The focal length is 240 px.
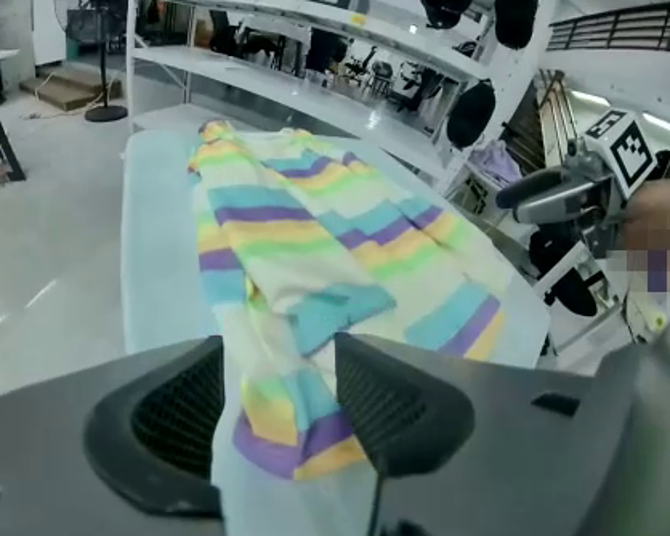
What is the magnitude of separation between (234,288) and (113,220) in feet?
3.71

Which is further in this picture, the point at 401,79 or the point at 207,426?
the point at 401,79

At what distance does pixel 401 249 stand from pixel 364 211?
80mm

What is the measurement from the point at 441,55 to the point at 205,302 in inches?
40.74

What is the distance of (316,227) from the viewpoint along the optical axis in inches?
11.16

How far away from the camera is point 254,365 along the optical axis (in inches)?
6.79

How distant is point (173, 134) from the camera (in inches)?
12.64

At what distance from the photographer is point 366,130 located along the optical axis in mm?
928

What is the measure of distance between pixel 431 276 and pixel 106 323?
952mm

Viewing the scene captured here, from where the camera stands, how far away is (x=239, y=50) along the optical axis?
1.48 meters

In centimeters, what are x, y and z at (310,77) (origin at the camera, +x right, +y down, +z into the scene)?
(-7.0, -83.0, 85.7)

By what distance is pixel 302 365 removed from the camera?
0.622 feet

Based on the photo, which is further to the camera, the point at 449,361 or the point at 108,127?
the point at 108,127

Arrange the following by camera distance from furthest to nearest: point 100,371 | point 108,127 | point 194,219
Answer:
point 108,127, point 194,219, point 100,371

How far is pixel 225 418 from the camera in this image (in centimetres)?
14.5

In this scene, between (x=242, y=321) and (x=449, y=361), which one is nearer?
(x=449, y=361)

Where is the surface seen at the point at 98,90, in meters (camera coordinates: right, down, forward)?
(-2.265, -1.696, 1.206)

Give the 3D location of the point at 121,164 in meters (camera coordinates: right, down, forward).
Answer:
(-1.298, -0.602, 1.006)

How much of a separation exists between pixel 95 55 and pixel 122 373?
494.3 cm

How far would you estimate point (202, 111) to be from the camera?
1448 millimetres

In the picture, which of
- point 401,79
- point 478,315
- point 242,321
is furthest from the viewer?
point 401,79

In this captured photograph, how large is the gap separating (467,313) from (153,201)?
421mm

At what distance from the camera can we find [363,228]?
34.4cm
